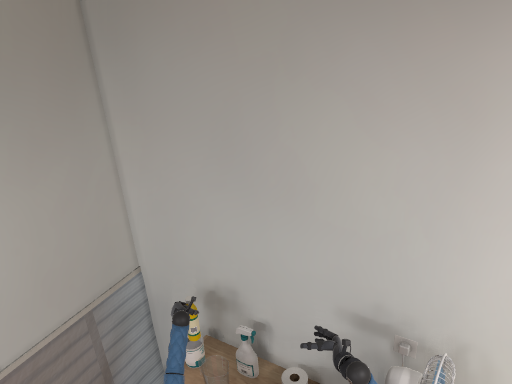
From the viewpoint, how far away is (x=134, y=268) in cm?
235.3

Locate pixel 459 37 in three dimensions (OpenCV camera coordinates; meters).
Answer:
(0.512, -0.389, 1.154)

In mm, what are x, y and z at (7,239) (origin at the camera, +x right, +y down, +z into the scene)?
(-937, 179, 1729)

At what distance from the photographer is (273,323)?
200.7cm

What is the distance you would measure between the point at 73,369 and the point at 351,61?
1822 mm

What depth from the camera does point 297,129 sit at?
1521mm

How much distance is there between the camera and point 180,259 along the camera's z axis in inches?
85.32

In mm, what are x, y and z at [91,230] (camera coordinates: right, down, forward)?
(-741, 173, 2066)

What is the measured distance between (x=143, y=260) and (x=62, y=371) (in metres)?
0.61

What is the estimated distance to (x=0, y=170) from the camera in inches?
65.20

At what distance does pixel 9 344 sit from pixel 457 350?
1686 millimetres

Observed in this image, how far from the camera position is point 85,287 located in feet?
6.89

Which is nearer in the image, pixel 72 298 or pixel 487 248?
pixel 487 248

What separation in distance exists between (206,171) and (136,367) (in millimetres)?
1323

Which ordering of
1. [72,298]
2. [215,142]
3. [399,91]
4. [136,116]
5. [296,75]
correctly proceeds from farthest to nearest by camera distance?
[72,298], [136,116], [215,142], [296,75], [399,91]

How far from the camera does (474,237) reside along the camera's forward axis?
135.6cm

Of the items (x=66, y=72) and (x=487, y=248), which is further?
(x=66, y=72)

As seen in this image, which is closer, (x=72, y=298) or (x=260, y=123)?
(x=260, y=123)

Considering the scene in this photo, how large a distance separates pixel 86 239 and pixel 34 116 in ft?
1.96

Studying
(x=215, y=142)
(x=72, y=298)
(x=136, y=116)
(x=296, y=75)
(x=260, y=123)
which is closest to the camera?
(x=296, y=75)

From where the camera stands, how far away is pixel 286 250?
5.841 feet

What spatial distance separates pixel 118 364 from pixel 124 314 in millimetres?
271

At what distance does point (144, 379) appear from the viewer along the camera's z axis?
258.6 centimetres
